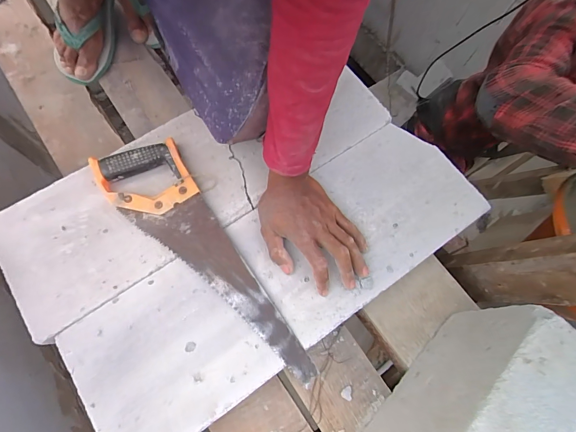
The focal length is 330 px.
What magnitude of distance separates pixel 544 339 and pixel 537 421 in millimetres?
71

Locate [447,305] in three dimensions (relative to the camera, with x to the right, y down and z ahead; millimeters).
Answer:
(249, 140, 507)

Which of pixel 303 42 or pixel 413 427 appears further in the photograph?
pixel 413 427

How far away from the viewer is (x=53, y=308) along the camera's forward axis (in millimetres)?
424

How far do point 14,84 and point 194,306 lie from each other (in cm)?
57.3

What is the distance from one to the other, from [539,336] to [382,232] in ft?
0.685

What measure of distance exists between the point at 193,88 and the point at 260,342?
0.329 m

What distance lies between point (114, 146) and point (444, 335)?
620mm

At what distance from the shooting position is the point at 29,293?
427 mm

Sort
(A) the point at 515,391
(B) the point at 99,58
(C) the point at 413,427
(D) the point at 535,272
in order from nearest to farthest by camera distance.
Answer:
(A) the point at 515,391 → (C) the point at 413,427 → (D) the point at 535,272 → (B) the point at 99,58

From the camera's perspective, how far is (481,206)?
486 millimetres

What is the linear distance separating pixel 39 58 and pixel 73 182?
13.24 inches

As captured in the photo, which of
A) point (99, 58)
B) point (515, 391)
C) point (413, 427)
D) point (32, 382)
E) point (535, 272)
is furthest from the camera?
point (99, 58)

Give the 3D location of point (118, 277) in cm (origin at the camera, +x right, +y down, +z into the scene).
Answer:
(-22.8, 8.3, 43.8)

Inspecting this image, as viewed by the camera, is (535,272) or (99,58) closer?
(535,272)

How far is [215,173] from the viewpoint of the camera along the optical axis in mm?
487

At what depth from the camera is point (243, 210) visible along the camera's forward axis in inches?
18.49

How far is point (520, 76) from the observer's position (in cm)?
46.8

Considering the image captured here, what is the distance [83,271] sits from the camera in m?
0.439

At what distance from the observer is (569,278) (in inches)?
14.83

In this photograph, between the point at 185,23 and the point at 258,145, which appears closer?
the point at 185,23

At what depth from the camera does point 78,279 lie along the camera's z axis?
43.6 cm

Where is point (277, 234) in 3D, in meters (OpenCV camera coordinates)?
(-0.014, 0.025, 0.439)
